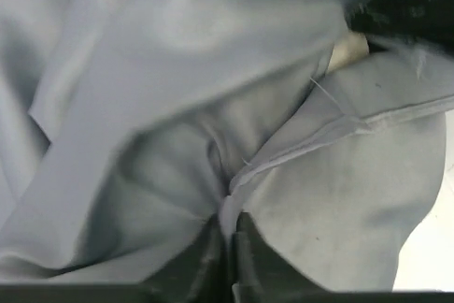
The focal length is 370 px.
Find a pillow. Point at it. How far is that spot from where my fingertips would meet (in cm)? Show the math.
Where the fingertips would meet: at (229, 222), depth: about 14.9 cm
Pillow: at (349, 47), depth: about 18.1 cm
Ahead = object depth - fingertip depth = 18.1 - 14.9 = 3.2 cm
Right of the fingertips: about 6.0 cm
Down from the fingertips: about -8.3 cm
Total distance = sqrt(ahead^2 + right^2 + down^2) = sqrt(3.2^2 + 6.0^2 + (-8.3)^2) = 10.7 cm
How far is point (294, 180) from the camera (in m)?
0.181
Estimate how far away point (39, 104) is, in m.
0.166
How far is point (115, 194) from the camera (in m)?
0.161
